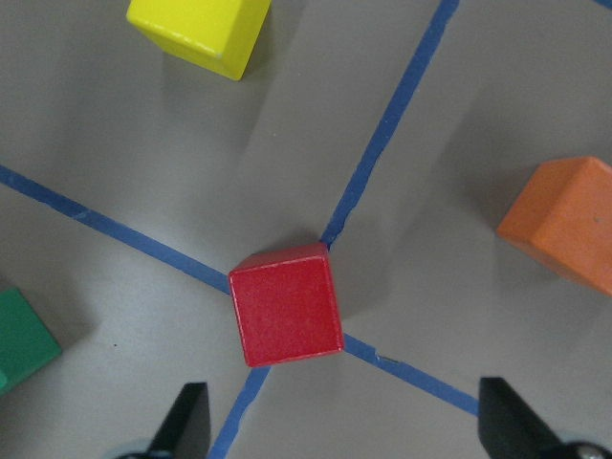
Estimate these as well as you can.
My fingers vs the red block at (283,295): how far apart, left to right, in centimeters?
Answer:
2.4 centimeters left, roughly.
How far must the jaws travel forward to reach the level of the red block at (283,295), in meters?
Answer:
0.055 meters forward.
